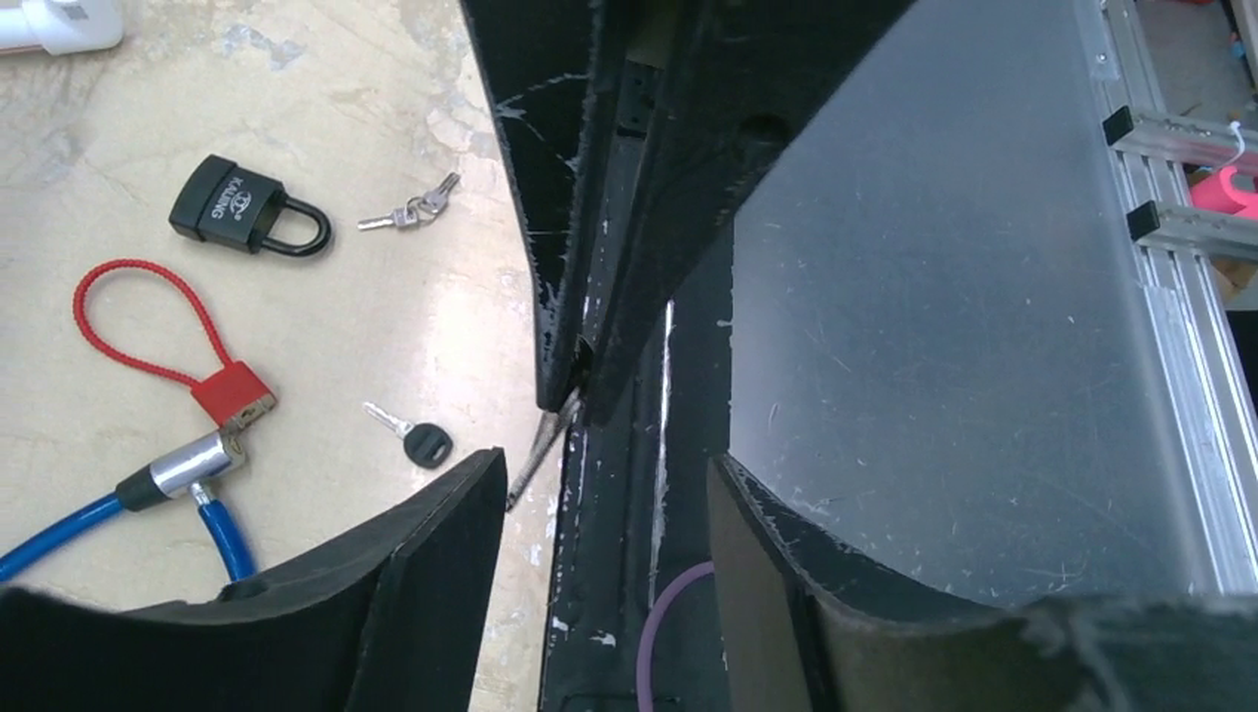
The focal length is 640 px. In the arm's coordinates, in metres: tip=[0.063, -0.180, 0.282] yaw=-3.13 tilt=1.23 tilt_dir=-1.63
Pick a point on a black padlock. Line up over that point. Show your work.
Black padlock: pixel (229, 203)
Going straight down, the gripper lands at: (543, 560)
Error right in the picture ≈ -0.216 m
Error up in the picture ≈ 0.215 m
Picture right, in the arm's axes = (cos(yaw), sin(yaw)) = (cos(-3.13), sin(-3.13)) = (-1.000, -0.012)
Picture up, in the arm's axes = (-sin(yaw), cos(yaw)) = (0.012, -1.000)
Move = error right * picture right + error up * picture up = -0.216 * (-1.000, -0.012) + 0.215 * (0.012, -1.000) = (0.219, -0.212) m
Goal = tip + move = (0.063, -0.180) + (0.219, -0.212) = (0.282, -0.392) m
Distance to move = sqrt(0.219^2 + (-0.212)^2) = 0.305 m
Already lined up (within 0.02 m)? 0.305 >= 0.02, so no
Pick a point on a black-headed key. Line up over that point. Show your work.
Black-headed key: pixel (426, 441)
Going straight down, the gripper lands at: (543, 560)
Error right in the picture ≈ -0.078 m
Error up in the picture ≈ 0.071 m
Picture right, in the arm's axes = (cos(yaw), sin(yaw)) = (cos(-3.13), sin(-3.13)) = (-1.000, -0.012)
Picture up, in the arm's axes = (-sin(yaw), cos(yaw)) = (0.012, -1.000)
Move = error right * picture right + error up * picture up = -0.078 * (-1.000, -0.012) + 0.071 * (0.012, -1.000) = (0.079, -0.070) m
Goal = tip + move = (0.063, -0.180) + (0.079, -0.070) = (0.142, -0.250) m
Distance to move = sqrt(0.079^2 + (-0.070)^2) = 0.106 m
Already lined up (within 0.02 m)? 0.106 >= 0.02, so no
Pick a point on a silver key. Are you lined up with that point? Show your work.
Silver key: pixel (430, 203)
Going straight down, the gripper lands at: (543, 560)
Error right in the picture ≈ -0.096 m
Error up in the picture ≈ 0.247 m
Picture right, in the arm's axes = (cos(yaw), sin(yaw)) = (cos(-3.13), sin(-3.13)) = (-1.000, -0.012)
Picture up, in the arm's axes = (-sin(yaw), cos(yaw)) = (0.012, -1.000)
Move = error right * picture right + error up * picture up = -0.096 * (-1.000, -0.012) + 0.247 * (0.012, -1.000) = (0.099, -0.246) m
Goal = tip + move = (0.063, -0.180) + (0.099, -0.246) = (0.162, -0.426) m
Distance to move = sqrt(0.099^2 + (-0.246)^2) = 0.265 m
Lined up (within 0.02 m)? 0.265 >= 0.02, so no
